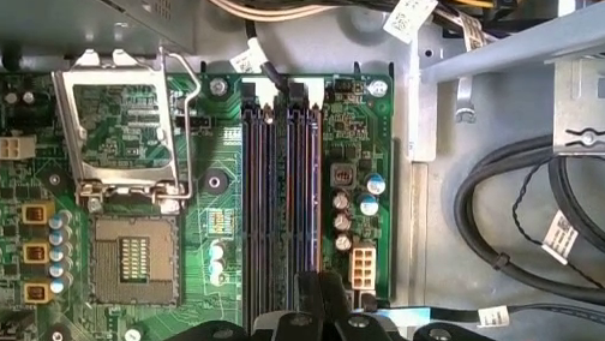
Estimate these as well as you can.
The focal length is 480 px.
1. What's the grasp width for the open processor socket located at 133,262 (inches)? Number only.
1.5
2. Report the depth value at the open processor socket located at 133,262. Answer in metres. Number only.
0.220
